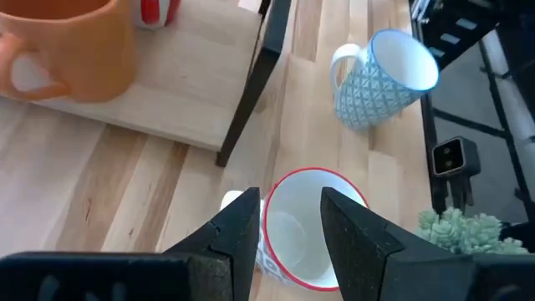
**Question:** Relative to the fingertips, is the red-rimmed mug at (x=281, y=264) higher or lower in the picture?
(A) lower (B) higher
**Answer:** (A)

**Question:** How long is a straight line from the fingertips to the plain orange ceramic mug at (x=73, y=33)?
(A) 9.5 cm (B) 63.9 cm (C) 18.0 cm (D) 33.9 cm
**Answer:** (C)

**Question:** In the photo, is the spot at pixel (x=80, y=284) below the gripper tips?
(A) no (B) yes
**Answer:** (B)

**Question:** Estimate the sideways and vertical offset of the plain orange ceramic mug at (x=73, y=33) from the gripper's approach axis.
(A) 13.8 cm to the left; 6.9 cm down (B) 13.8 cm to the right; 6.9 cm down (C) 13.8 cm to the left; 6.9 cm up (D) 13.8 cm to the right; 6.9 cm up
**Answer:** (C)

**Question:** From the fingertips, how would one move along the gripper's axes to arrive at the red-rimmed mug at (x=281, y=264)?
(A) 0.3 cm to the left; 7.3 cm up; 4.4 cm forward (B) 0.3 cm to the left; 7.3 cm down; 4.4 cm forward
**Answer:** (B)

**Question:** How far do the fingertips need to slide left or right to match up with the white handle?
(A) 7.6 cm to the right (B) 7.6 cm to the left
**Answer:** (A)

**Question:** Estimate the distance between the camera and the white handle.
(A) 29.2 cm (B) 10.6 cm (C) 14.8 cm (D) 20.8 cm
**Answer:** (A)

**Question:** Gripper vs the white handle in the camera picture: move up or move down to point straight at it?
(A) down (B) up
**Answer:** (B)

